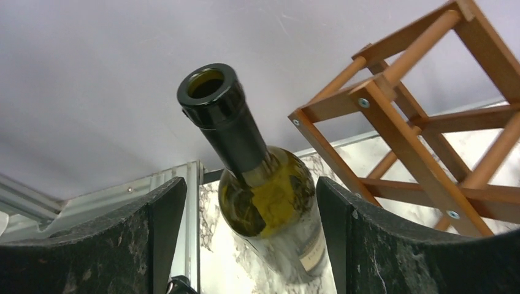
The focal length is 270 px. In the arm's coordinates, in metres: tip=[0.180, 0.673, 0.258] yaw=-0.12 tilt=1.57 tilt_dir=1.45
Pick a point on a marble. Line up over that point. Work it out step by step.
Marble: at (235, 272)
Where the gripper would land: (265, 210)
Error right in the image ≈ -0.085 m
Error up in the image ≈ 0.020 m, after correcting for the viewing angle (in raw pixels, the point is below the landing spot)
Image right, in the arm's axes = (cos(yaw), sin(yaw)) = (cos(-0.12), sin(-0.12)) = (0.993, -0.120)
Image up, in the arm's axes = (-sin(yaw), cos(yaw)) = (0.120, 0.993)
Move = error right × image right + error up × image up = -0.085 × (0.993, -0.120) + 0.020 × (0.120, 0.993) = (-0.082, 0.030) m
New position = tip + move = (0.180, 0.673) + (-0.082, 0.030) = (0.098, 0.703) m
Length of the move = √((-0.082)² + 0.030²) = 0.087 m
Lined up before the move (within 0.02 m)? 0.087 ≥ 0.02, so no
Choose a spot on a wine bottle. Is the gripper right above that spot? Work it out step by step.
Wine bottle: at (268, 203)
Where the gripper would land: (265, 210)
Error right in the image ≈ 0.003 m
Error up in the image ≈ 0.003 m
Image right, in the arm's axes = (cos(yaw), sin(yaw)) = (cos(-0.12), sin(-0.12)) = (0.993, -0.120)
Image up, in the arm's axes = (-sin(yaw), cos(yaw)) = (0.120, 0.993)
Move = error right × image right + error up × image up = 0.003 × (0.993, -0.120) + 0.003 × (0.120, 0.993) = (0.003, 0.003) m
New position = tip + move = (0.180, 0.673) + (0.003, 0.003) = (0.183, 0.676) m
Length of the move = √(0.003² + 0.003²) = 0.004 m
Lined up (within 0.02 m)? 0.004 < 0.02, so yes
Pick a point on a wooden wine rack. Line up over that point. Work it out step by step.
Wooden wine rack: at (468, 199)
Where the gripper would land: (265, 210)
Error right in the image ≈ 0.135 m
Error up in the image ≈ 0.007 m
Image right, in the arm's axes = (cos(yaw), sin(yaw)) = (cos(-0.12), sin(-0.12)) = (0.993, -0.120)
Image up, in the arm's axes = (-sin(yaw), cos(yaw)) = (0.120, 0.993)
Move = error right × image right + error up × image up = 0.135 × (0.993, -0.120) + 0.007 × (0.120, 0.993) = (0.135, -0.009) m
New position = tip + move = (0.180, 0.673) + (0.135, -0.009) = (0.315, 0.664) m
Length of the move = √(0.135² + (-0.009)²) = 0.135 m
Lined up before the move (within 0.02 m)? 0.135 ≥ 0.02, so no
